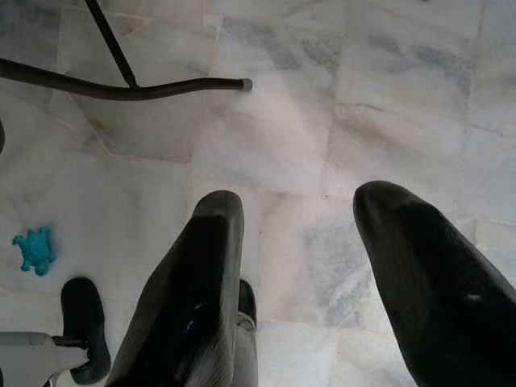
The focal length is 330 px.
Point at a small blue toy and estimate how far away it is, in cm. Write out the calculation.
Location: (35, 251)
Endpoints: (29, 229), (42, 276)
Span in pixels = sqrt((42 - 29)^2 + (276 - 229)^2) = 49 px
Physical span ≈ 9.4 cm
Depth = focal length * physical span / span in pixels = 330 * 9.4 / 49 = 63.3 cm
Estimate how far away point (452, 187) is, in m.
0.685
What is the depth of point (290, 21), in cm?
71.5
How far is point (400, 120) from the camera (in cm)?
69.6
